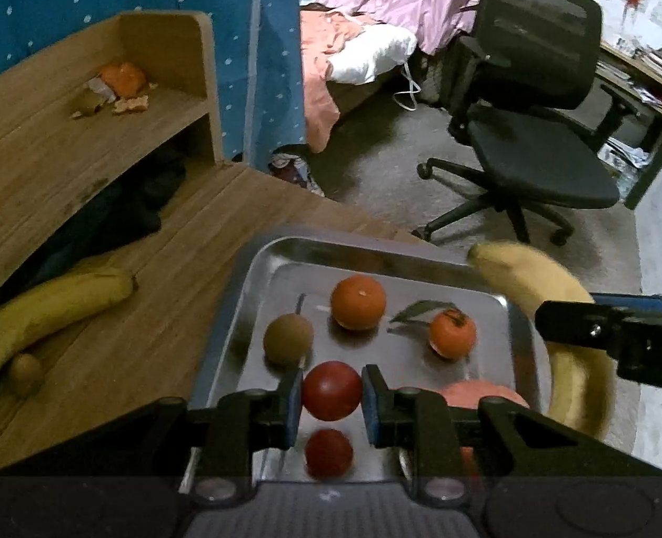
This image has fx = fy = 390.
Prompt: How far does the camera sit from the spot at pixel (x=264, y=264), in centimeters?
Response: roughly 25.8 centimeters

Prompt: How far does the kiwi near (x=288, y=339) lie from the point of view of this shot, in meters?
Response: roughly 0.210 meters

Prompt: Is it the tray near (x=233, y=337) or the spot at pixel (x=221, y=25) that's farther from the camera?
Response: the spot at pixel (x=221, y=25)

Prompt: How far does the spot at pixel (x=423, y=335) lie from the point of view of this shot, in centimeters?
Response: roughly 24.3 centimeters

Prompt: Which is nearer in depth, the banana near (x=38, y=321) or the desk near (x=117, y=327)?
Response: the banana

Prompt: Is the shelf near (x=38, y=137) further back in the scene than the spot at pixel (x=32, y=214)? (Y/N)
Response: Y

